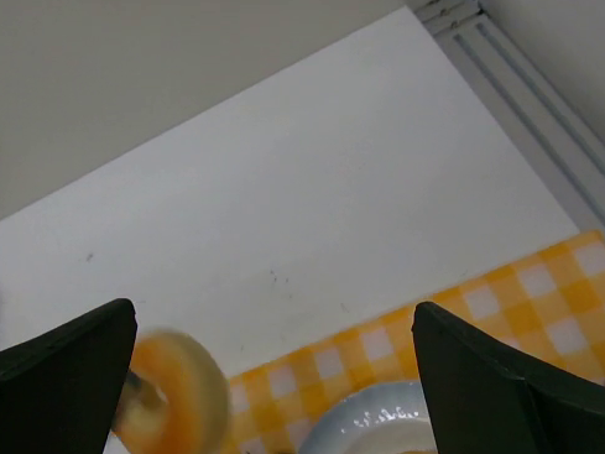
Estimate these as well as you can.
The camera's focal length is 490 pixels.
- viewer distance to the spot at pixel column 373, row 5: 0.647 m.
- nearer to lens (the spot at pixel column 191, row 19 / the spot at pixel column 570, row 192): The spot at pixel column 570, row 192.
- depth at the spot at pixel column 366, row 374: 0.439 m.
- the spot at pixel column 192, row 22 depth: 0.578 m.
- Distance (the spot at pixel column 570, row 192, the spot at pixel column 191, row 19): 0.459 m.
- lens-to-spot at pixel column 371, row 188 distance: 0.548 m.
